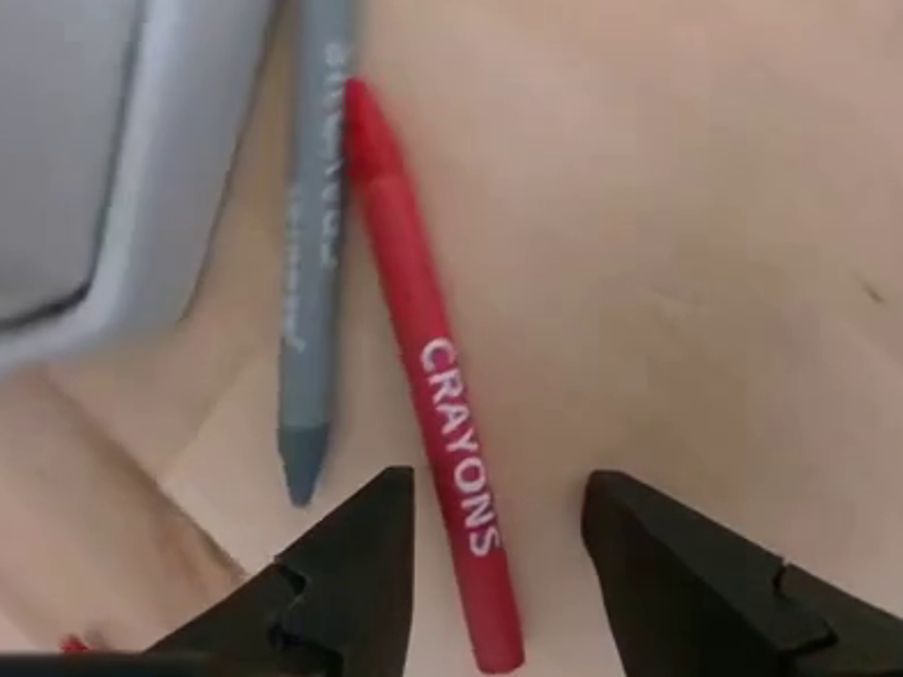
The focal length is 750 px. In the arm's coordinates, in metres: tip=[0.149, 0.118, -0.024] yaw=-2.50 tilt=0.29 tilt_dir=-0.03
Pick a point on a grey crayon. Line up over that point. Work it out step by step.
Grey crayon: at (312, 249)
Spot straight below the gripper: (515, 493)
Error right in the picture ~ -0.027 m
Error up in the picture ~ 0.035 m
Picture right, in the arm's axes = (cos(yaw), sin(yaw)) = (cos(-2.50), sin(-2.50)) = (-0.801, -0.598)
Picture up, in the arm's axes = (-sin(yaw), cos(yaw)) = (0.598, -0.801)
Move = error right * picture right + error up * picture up = -0.027 * (-0.801, -0.598) + 0.035 * (0.598, -0.801) = (0.043, -0.012) m
Target = tip + move = (0.149, 0.118) + (0.043, -0.012) = (0.192, 0.106) m
Length of the move = sqrt(0.043**2 + (-0.012)**2) = 0.045 m
Lined up to begin with (within 0.02 m)? 0.045 >= 0.02, so no
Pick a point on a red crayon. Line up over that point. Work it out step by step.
Red crayon: at (434, 420)
Spot straight below the gripper: (515, 493)
Error right in the picture ~ -0.010 m
Error up in the picture ~ 0.014 m
Picture right, in the arm's axes = (cos(yaw), sin(yaw)) = (cos(-2.50), sin(-2.50)) = (-0.801, -0.598)
Picture up, in the arm's axes = (-sin(yaw), cos(yaw)) = (0.598, -0.801)
Move = error right * picture right + error up * picture up = -0.010 * (-0.801, -0.598) + 0.014 * (0.598, -0.801) = (0.016, -0.005) m
Target = tip + move = (0.149, 0.118) + (0.016, -0.005) = (0.165, 0.113) m
Length of the move = sqrt(0.016**2 + (-0.005)**2) = 0.017 m
Lined up to begin with (within 0.02 m)? 0.017 < 0.02, so yes
